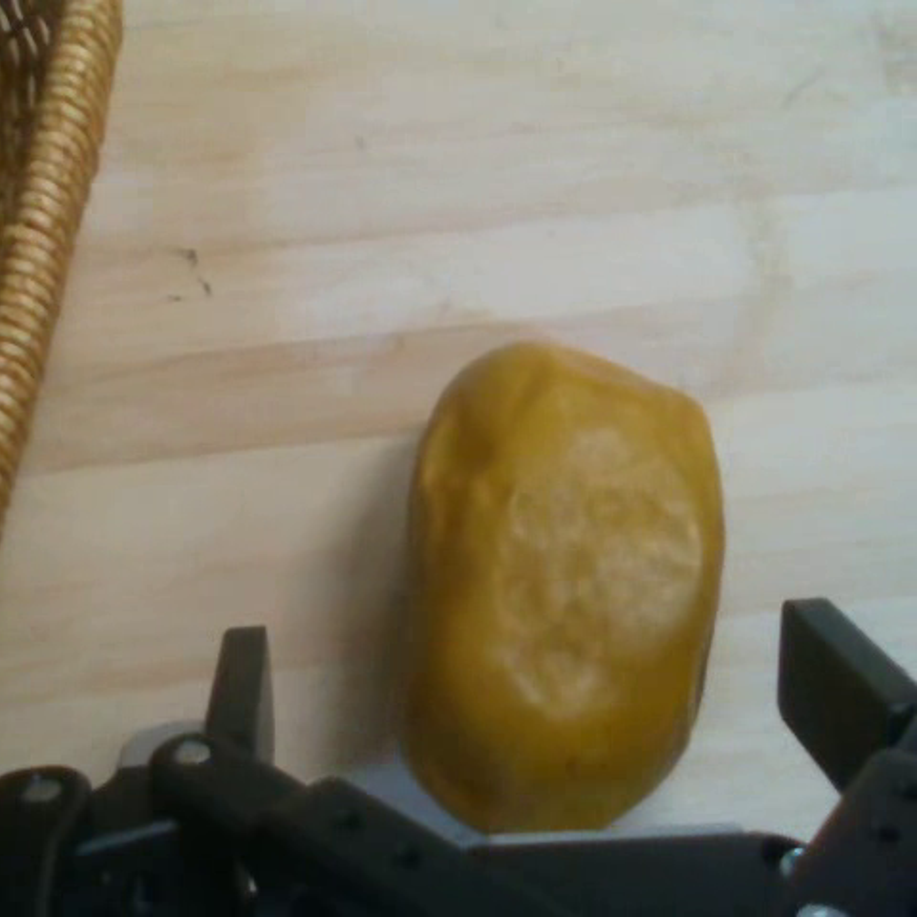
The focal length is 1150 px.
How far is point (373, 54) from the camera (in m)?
0.28
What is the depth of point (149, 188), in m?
0.27
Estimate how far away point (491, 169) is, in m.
0.28
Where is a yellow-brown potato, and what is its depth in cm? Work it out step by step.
Position in the image: (570, 533)
Edge pixels: (414, 584), (716, 593)
Size in the image = √((716 - 414)² + (593 - 584)²) = 302 px
Actual size ≈ 5.1 cm
Depth = focal length · actual size / size in the image = 1150 · 5.1 / 302 = 19.4 cm
